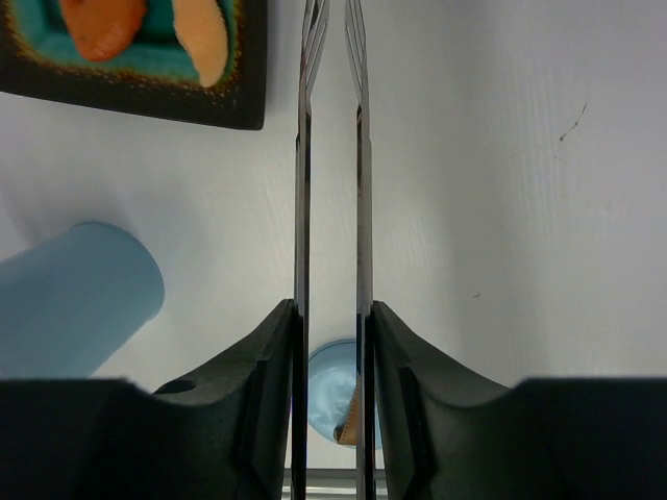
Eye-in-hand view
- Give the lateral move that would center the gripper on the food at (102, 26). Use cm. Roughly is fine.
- 14 cm to the left.
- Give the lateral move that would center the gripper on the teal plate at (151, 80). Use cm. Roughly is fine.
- 12 cm to the left.
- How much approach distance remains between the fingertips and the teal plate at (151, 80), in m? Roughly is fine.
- 0.18 m.
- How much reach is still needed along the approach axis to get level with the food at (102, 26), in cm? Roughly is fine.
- 18 cm.
